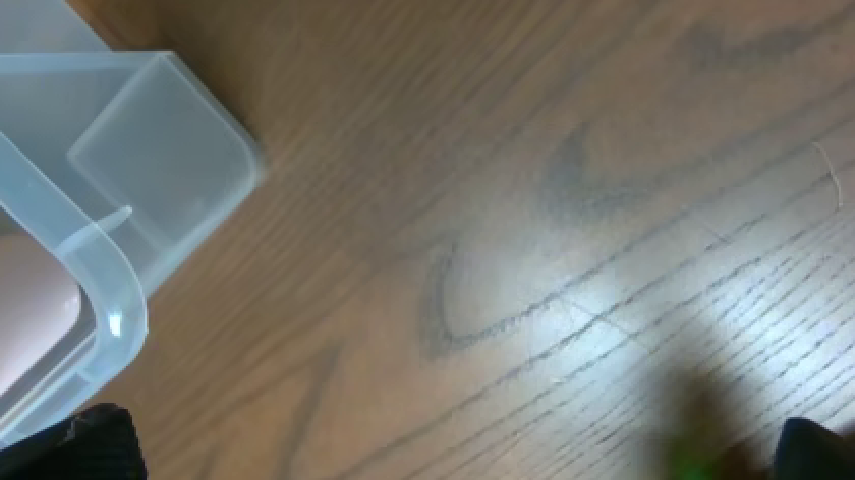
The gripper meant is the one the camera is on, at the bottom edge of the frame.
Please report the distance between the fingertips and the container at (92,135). About 27.2 cm straight-line.
